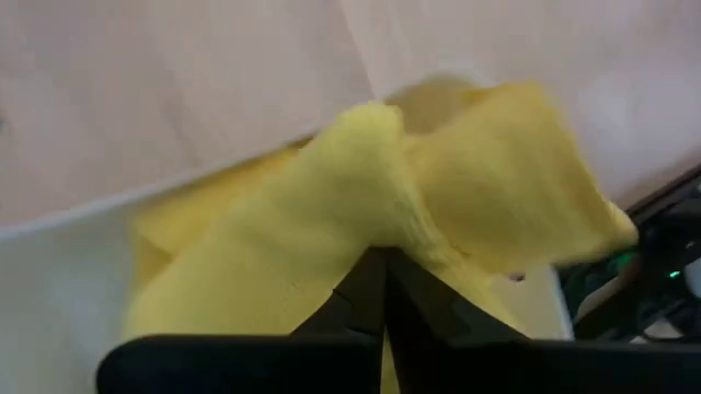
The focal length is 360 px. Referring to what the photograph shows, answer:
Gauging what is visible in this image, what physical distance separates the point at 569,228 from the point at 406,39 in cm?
14.8

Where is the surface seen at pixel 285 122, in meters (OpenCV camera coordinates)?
(-0.034, -0.039, 0.182)

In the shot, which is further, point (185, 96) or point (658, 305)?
point (658, 305)

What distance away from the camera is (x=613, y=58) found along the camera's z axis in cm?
25.6

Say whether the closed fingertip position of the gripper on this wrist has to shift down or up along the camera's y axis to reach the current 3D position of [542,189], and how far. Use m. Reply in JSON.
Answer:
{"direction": "up", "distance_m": 0.021}

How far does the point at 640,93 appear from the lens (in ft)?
0.869

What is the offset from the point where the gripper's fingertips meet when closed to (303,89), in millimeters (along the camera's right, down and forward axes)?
(-36, -75, 75)

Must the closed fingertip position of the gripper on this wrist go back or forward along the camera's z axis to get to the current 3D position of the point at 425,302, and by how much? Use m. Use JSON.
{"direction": "back", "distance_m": 0.039}

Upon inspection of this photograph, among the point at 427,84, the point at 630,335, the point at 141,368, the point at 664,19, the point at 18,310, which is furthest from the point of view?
the point at 664,19

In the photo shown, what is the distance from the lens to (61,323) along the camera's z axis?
152 millimetres

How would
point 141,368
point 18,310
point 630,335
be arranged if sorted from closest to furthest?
point 141,368
point 18,310
point 630,335

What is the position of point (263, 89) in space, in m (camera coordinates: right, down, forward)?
(-0.045, -0.055, 0.178)

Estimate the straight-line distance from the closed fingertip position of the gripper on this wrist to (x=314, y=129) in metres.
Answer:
0.098

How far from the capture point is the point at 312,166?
9.8cm

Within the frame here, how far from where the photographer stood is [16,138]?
5.79 inches

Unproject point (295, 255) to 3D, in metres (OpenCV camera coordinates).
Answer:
(-0.016, 0.016, 0.100)

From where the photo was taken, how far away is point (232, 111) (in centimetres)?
17.3

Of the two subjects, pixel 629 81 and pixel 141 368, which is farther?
pixel 629 81

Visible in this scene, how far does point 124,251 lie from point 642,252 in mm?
319

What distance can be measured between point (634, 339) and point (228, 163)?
0.906ft

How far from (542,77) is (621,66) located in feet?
0.250

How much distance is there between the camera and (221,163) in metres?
0.171

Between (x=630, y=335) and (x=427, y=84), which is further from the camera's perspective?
(x=630, y=335)

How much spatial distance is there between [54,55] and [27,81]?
15 mm

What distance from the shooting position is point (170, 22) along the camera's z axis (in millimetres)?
164

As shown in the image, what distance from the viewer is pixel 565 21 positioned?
0.791 ft

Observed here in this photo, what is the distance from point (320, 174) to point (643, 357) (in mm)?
75
